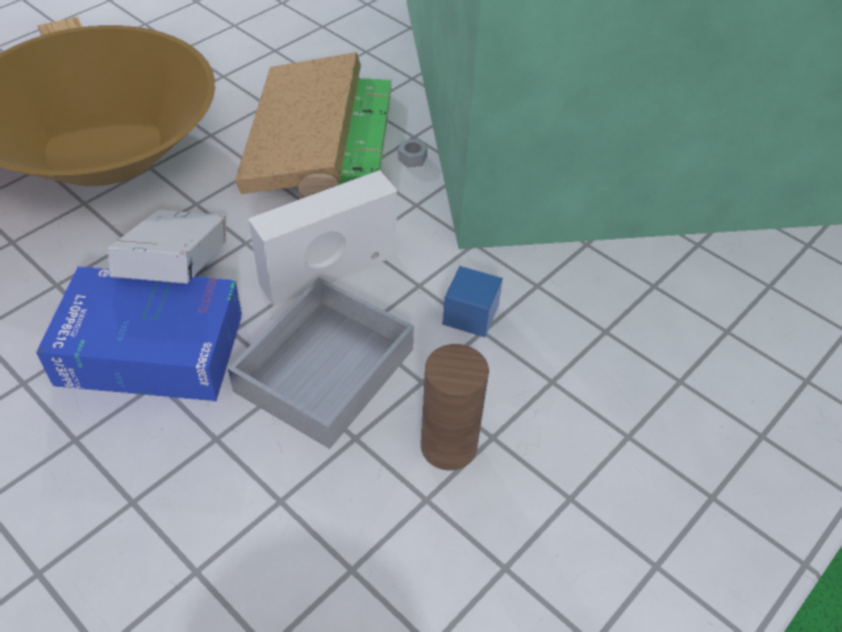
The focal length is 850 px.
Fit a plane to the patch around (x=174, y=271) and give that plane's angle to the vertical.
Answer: around 27°
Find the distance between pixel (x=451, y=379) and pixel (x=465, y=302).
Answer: around 0.100 m
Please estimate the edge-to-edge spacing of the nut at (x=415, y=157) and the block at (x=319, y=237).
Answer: around 0.074 m
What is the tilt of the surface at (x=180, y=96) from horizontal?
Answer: around 47°
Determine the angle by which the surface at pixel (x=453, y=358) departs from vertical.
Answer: around 90°
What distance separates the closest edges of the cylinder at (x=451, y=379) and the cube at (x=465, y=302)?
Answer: around 0.064 m
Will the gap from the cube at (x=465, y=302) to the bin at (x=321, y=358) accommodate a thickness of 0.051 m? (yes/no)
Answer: no
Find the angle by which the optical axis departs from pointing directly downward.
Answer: around 41°
